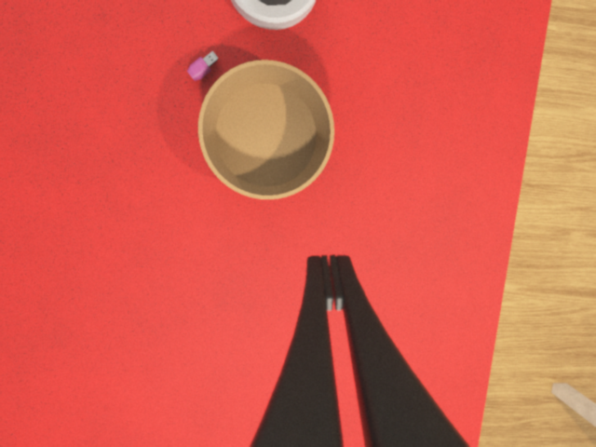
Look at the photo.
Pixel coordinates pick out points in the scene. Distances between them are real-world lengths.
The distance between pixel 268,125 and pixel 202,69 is 79 millimetres.
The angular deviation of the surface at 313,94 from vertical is 6°.
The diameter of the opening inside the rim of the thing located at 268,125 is 112 millimetres.
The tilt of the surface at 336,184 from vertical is 90°.
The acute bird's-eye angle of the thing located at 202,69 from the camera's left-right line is 38°.
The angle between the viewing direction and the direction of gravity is 11°.
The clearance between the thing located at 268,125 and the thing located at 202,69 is 25 millimetres.
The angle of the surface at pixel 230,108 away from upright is 89°.
